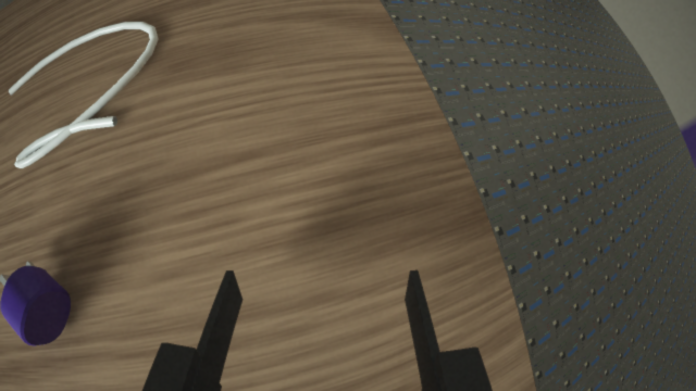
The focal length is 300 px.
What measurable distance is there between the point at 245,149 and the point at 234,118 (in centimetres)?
2.3

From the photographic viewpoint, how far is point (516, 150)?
1149mm

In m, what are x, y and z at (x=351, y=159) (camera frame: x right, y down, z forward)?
(0.002, -0.021, 0.176)

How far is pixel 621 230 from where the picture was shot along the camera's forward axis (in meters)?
1.166

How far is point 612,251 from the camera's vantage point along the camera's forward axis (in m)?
1.110

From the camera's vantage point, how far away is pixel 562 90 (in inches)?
54.51

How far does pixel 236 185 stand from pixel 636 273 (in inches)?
78.72

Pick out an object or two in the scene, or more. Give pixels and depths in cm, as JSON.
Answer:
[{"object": "charger", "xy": [37, 304], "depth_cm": 8.6}]

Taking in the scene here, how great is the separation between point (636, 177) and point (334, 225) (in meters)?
2.255

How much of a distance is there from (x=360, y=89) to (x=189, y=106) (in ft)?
0.370

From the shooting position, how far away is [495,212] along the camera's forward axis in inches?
40.71

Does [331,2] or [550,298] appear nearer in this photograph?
[331,2]

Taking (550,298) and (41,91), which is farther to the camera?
(550,298)

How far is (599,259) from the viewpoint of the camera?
1.077m

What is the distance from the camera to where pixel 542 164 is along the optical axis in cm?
115.9

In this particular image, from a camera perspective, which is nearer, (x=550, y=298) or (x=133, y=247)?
(x=133, y=247)

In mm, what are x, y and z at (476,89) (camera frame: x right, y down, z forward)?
(579, -476, 1214)

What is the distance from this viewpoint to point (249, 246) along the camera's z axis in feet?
0.493
